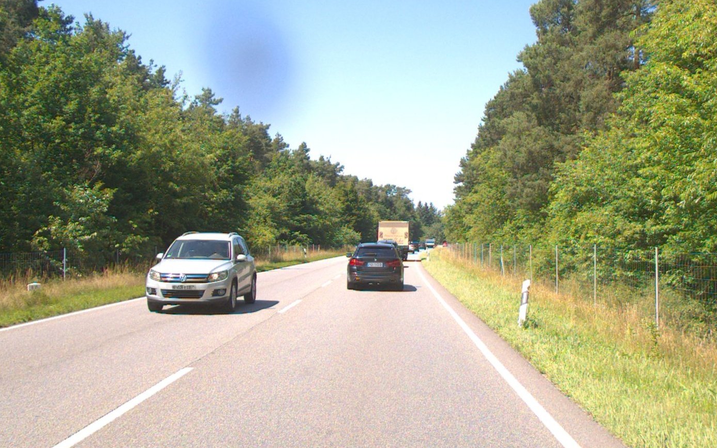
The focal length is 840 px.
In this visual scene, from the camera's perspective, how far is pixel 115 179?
122 feet

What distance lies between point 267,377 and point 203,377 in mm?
714

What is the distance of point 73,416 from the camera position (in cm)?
734

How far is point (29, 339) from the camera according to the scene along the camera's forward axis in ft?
42.5

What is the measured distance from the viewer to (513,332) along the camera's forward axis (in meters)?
13.4

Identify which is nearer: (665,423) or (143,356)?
(665,423)

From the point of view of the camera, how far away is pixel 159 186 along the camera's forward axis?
42597 mm

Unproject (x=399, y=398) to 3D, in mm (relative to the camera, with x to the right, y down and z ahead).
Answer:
(399, 1634, 8187)

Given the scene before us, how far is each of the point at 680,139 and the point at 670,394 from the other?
1256 cm

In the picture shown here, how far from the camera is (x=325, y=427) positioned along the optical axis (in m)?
6.91

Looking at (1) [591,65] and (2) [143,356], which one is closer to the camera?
(2) [143,356]

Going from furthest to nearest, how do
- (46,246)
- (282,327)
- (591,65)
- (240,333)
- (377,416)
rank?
(591,65)
(46,246)
(282,327)
(240,333)
(377,416)

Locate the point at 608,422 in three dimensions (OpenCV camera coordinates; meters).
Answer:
(2.15, 1.63, 7.05)

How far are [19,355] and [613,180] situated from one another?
22808 millimetres

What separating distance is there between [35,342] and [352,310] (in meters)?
7.77

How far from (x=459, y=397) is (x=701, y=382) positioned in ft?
8.90

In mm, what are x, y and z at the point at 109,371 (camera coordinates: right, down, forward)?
(-2894, 1636, 9895)

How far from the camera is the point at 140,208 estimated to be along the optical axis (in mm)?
38902

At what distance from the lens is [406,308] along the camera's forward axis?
19.6 metres

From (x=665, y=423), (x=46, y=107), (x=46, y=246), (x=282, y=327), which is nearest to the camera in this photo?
(x=665, y=423)

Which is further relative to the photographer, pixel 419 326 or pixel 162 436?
pixel 419 326

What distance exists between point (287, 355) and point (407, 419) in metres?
4.37

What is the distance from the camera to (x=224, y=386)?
8.93 meters
